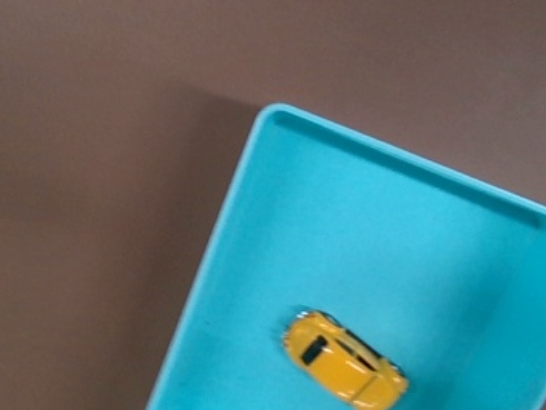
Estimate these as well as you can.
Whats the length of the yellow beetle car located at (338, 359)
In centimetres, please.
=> In the real world, the longest dimension of the yellow beetle car located at (338, 359) is about 10.2 centimetres.
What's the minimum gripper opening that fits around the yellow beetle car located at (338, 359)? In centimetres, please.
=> Side to side, the width of the yellow beetle car located at (338, 359) is about 4.6 centimetres.
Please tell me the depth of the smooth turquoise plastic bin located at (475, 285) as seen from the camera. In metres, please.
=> The smooth turquoise plastic bin located at (475, 285) sits 0.468 metres from the camera.
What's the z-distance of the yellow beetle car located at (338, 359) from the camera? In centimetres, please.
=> From the lens, the yellow beetle car located at (338, 359) is about 45.9 centimetres away.
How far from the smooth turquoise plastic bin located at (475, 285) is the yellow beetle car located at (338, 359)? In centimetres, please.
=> The vector from the yellow beetle car located at (338, 359) to the smooth turquoise plastic bin located at (475, 285) has a length of 12.3 centimetres.
